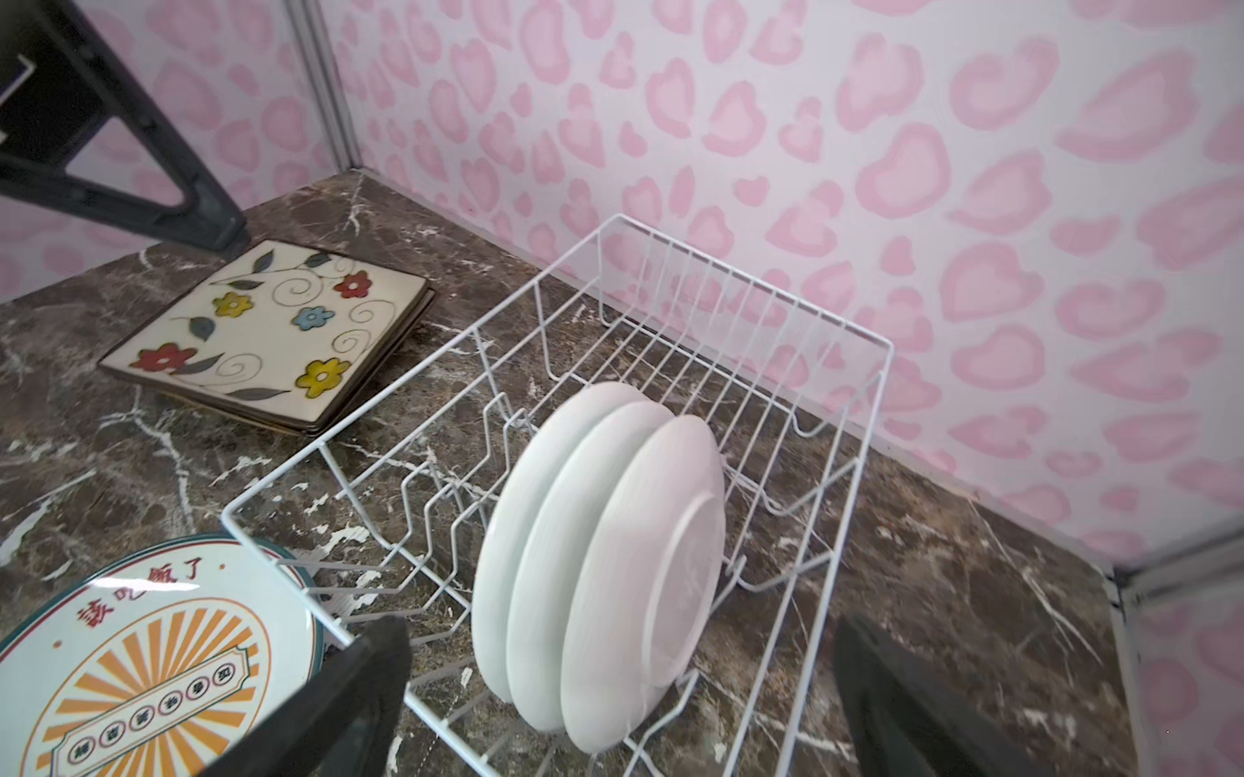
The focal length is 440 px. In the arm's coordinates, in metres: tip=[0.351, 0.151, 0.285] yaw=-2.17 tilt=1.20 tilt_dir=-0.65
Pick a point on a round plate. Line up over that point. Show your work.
Round plate: pixel (135, 658)
Spot straight below the gripper: (576, 734)
Offset right in the picture ≈ -0.291 m
Offset up in the picture ≈ 0.041 m
Picture right, in the arm's axes = (cos(yaw), sin(yaw)) = (cos(-2.17), sin(-2.17)) = (-0.564, -0.826)
Picture up, in the arm's axes = (-sin(yaw), cos(yaw)) = (0.826, -0.564)
Move = offset right × picture right + offset up × picture up = -0.291 × (-0.564, -0.826) + 0.041 × (0.826, -0.564) = (0.198, 0.217) m
Goal = tip + move = (0.351, 0.151) + (0.198, 0.217) = (0.549, 0.368) m
Length of the move = √(0.198² + 0.217²) = 0.294 m
Already lined up (within 0.02 m)? 0.294 ≥ 0.02, so no
